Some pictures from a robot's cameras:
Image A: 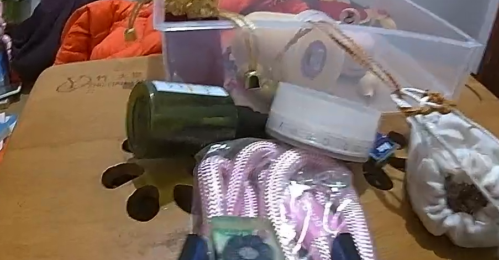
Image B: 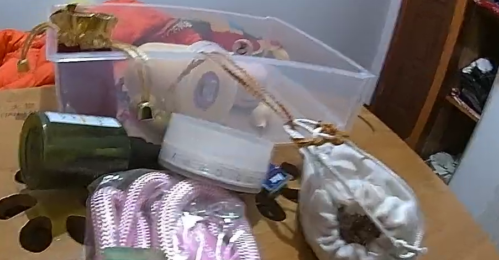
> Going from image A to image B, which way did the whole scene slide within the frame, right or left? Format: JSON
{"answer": "left"}
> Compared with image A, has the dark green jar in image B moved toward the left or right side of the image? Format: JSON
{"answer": "left"}
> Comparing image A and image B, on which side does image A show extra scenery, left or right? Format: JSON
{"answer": "left"}
